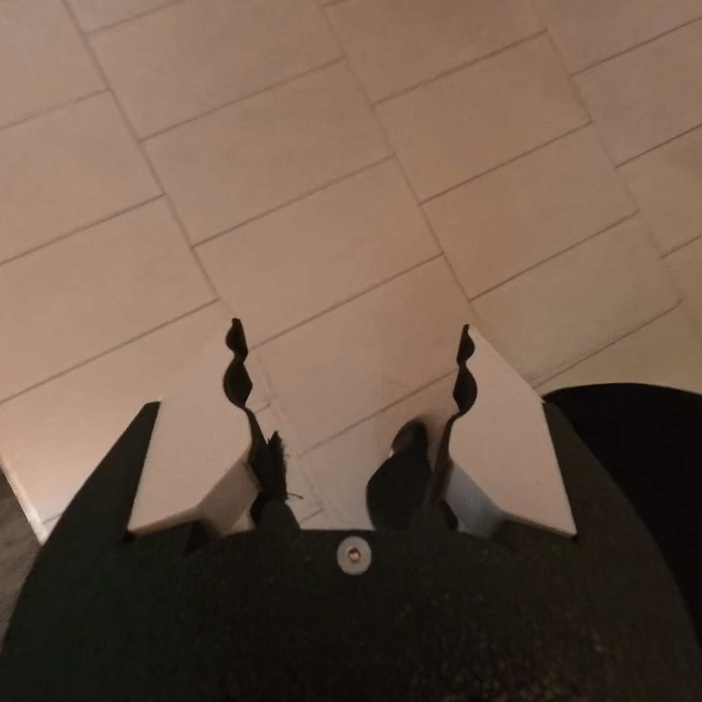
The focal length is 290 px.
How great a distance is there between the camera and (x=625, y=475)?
19.5cm

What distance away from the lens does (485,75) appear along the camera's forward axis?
0.873m

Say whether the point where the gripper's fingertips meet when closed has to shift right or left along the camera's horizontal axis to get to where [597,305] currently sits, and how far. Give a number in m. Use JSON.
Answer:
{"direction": "right", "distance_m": 0.737}

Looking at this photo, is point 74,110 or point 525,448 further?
point 74,110

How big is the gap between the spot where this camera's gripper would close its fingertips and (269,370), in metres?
0.671

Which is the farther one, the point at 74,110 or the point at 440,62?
the point at 440,62

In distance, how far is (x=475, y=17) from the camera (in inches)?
34.49

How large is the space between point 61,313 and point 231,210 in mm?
498

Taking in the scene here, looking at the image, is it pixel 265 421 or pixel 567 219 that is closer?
pixel 265 421

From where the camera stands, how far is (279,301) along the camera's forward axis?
2.601 feet

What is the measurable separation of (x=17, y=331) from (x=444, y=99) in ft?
4.263

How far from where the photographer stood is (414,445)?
801 mm

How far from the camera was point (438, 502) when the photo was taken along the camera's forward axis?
7.5 cm

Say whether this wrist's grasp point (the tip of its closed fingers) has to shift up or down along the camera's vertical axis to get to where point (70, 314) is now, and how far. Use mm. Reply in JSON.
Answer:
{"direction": "up", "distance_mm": 75}

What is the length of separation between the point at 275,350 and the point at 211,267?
0.276m

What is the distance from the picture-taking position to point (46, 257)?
74.0cm

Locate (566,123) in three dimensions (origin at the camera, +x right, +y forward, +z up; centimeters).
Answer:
(65.4, 89.3, 69.0)

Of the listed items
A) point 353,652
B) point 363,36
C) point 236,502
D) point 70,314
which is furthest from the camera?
point 363,36

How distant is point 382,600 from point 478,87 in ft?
3.998

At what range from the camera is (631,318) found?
0.891m

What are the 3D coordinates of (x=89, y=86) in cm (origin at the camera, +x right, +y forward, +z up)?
(-67.8, 76.4, 68.6)

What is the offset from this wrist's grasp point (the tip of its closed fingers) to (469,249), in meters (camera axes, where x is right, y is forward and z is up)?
(0.342, 0.698, 0.279)

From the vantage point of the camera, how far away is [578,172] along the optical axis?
2.922 ft

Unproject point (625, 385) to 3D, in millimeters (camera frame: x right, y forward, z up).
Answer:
(204, 220, -26)

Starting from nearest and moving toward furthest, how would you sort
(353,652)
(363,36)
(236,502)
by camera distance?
(353,652), (236,502), (363,36)

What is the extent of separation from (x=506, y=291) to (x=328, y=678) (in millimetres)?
961

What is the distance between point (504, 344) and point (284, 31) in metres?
1.074
